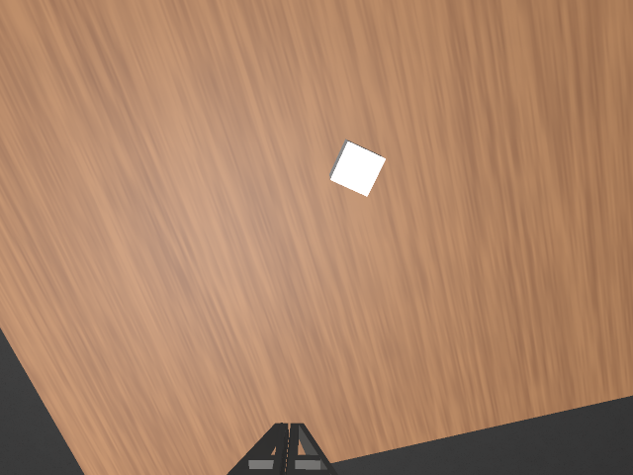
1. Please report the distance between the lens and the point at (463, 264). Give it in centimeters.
The range from the camera to the point at (463, 264) is 38.0 centimeters.
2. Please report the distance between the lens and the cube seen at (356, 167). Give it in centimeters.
The range from the camera to the cube seen at (356, 167) is 32.2 centimeters.
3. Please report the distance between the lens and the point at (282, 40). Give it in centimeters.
The range from the camera to the point at (282, 40) is 32.7 centimeters.
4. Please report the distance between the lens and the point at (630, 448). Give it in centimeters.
The range from the camera to the point at (630, 448) is 151.0 centimeters.
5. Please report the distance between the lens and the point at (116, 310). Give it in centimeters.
The range from the camera to the point at (116, 310) is 39.7 centimeters.
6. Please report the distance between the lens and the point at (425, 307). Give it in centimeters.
The range from the camera to the point at (425, 307) is 39.3 centimeters.
